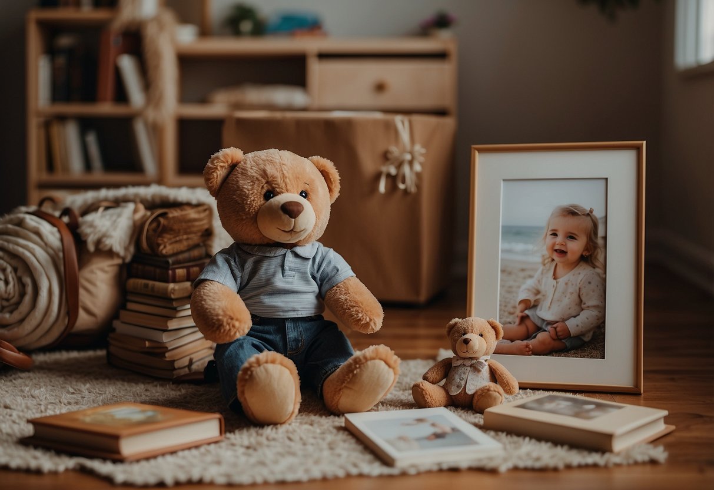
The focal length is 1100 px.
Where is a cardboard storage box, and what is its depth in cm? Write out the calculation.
Position in the image: (364, 212)
Opposite edges: (240, 111), (450, 265)
Apparent span = √((450 − 240)² + (265 − 111)²) = 260 px
Physical span ≈ 52.0 cm
Depth = focal length × physical span ÷ apparent span = 1100 × 52.0 ÷ 260 = 220.0 cm
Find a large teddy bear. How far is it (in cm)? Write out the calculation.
Position in the image: (285, 291)
Opposite edges: (253, 152), (332, 411)
Apparent span = √((332 − 253)² + (411 − 152)²) = 271 px
Physical span ≈ 36.2 cm
Depth = focal length × physical span ÷ apparent span = 1100 × 36.2 ÷ 271 = 146.9 cm
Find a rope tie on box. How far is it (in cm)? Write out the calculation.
Position in the image: (402, 159)
Opposite edges: (399, 188), (407, 118)
Apparent span = √((407 − 399)² + (188 − 118)²) = 70 px
Physical span ≈ 13.7 cm
Depth = focal length × physical span ÷ apparent span = 1100 × 13.7 ÷ 70 = 215.3 cm
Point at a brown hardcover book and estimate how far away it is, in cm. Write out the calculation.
Position in the image: (126, 430)
Opposite edges: (20, 439), (223, 428)
Apparent span = √((223 − 20)² + (439 − 428)²) = 203 px
Physical span ≈ 23.9 cm
Depth = focal length × physical span ÷ apparent span = 1100 × 23.9 ÷ 203 = 129.5 cm
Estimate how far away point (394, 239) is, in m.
2.201
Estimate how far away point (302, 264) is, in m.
1.497
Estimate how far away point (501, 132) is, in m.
2.949
